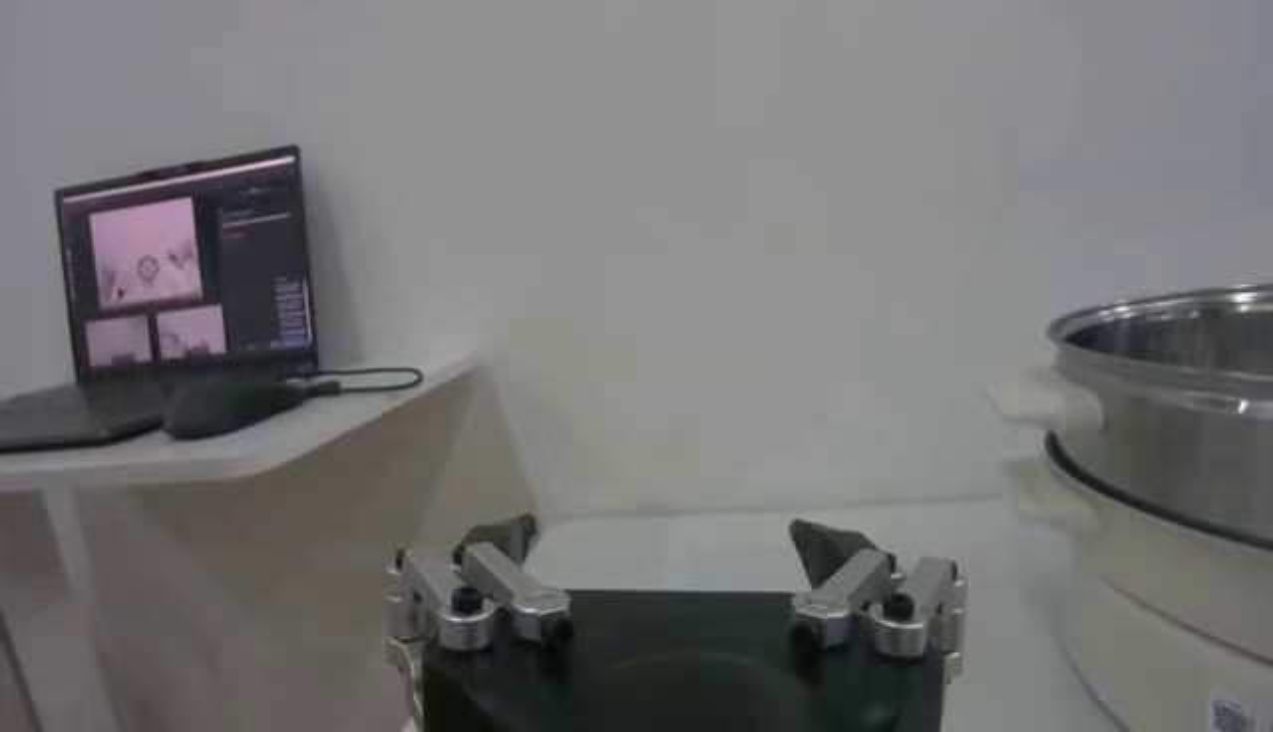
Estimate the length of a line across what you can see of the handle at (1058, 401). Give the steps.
Actual span ≈ 6.5 cm
Opposite edges: (992, 384), (1102, 413)
Apparent span = √((1102 - 992)² + (413 - 384)²) = 114 px
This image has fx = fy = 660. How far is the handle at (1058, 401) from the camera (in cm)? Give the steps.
Depth = focal length · actual span / apparent span = 660 · 6.5 / 114 = 37.6 cm
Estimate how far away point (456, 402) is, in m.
0.76
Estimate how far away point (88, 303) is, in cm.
77.1
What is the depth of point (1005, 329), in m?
0.65
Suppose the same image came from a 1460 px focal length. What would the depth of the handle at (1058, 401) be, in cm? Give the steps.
Depth = focal length · actual span / apparent span = 1460 · 6.5 / 114 = 83.2 cm
